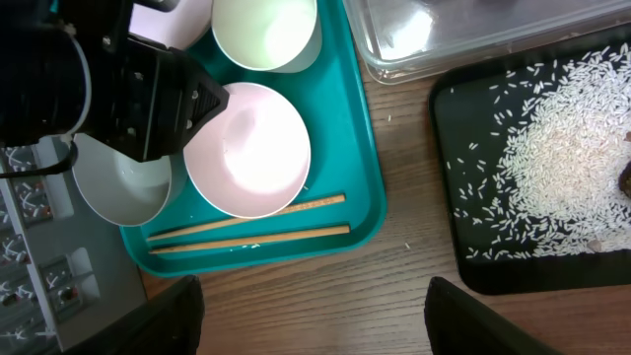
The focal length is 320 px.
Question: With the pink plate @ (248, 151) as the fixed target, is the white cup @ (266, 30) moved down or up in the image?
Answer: down

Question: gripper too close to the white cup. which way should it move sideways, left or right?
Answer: right

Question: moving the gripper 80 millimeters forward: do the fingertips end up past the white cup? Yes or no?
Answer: No

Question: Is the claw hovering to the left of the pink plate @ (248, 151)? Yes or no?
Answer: No

